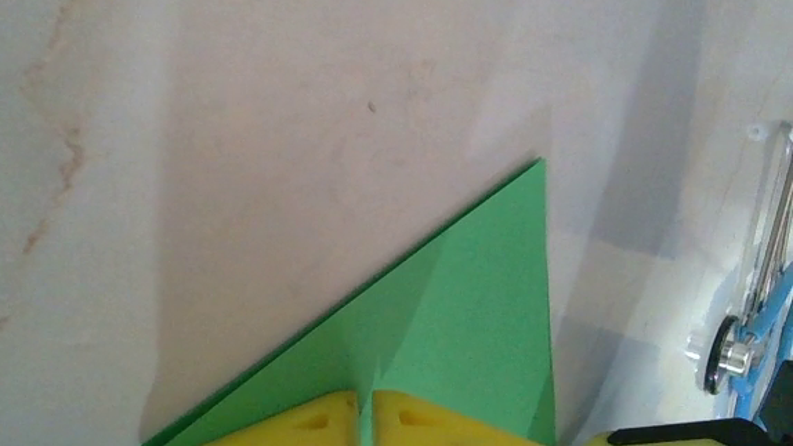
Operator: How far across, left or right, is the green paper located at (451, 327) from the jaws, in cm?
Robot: Measured sideways from the fingers, the position of the green paper located at (451, 327) is 1.9 cm right.
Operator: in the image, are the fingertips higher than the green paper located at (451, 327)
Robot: No.
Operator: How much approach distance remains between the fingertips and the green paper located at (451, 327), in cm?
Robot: In the gripper's forward direction, the gap from the tips to the green paper located at (451, 327) measures 2.1 cm.
